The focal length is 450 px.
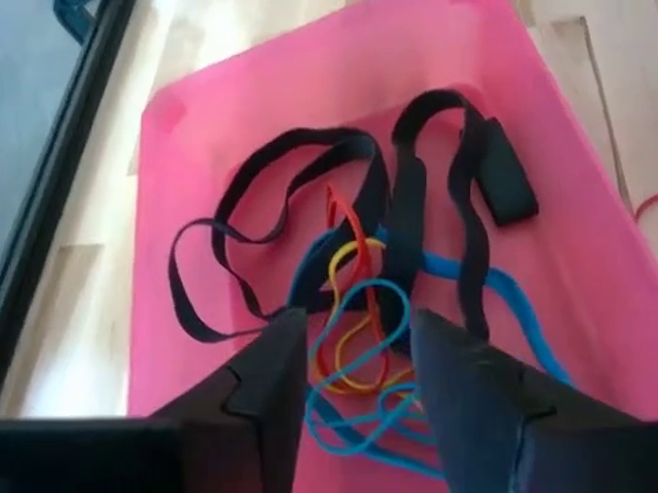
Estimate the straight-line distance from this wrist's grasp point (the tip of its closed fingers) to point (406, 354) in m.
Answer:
0.090

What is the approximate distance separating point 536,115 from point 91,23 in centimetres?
40.5

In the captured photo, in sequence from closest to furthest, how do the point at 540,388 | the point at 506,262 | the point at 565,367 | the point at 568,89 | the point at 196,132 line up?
the point at 540,388
the point at 565,367
the point at 506,262
the point at 568,89
the point at 196,132

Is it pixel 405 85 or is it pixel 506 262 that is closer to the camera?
pixel 506 262

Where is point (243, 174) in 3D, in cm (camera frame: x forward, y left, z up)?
(27.1, 5.3, 4.4)

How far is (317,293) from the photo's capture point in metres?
0.200

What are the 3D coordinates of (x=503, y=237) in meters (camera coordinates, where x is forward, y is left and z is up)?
(0.215, -0.084, 0.004)

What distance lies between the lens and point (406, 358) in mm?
198

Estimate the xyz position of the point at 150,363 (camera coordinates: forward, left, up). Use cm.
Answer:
(18.4, 7.5, -4.9)

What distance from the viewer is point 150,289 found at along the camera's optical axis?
19.8 cm

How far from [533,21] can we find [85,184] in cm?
32.7

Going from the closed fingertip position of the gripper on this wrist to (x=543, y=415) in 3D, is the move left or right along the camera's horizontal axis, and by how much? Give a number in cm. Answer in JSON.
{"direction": "right", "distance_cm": 2.1}

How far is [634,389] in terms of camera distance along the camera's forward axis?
0.572 ft

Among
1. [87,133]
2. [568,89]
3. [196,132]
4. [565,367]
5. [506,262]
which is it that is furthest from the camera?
[87,133]

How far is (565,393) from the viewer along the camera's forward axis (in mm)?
65

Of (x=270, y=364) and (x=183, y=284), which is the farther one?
(x=183, y=284)

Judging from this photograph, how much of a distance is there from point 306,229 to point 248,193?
0.049 metres

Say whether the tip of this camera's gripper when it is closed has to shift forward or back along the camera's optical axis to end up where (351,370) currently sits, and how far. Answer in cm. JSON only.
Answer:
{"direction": "forward", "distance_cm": 9.4}

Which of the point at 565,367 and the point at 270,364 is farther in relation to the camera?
the point at 565,367

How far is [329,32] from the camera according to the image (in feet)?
0.785

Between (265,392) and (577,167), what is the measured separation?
153 millimetres

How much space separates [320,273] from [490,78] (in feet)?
0.479

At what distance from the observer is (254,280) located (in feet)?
0.815

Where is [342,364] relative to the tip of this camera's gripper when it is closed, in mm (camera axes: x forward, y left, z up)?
(99, 2, -36)

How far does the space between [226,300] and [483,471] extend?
0.197 meters

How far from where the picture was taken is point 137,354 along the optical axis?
179 mm

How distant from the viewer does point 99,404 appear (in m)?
0.251
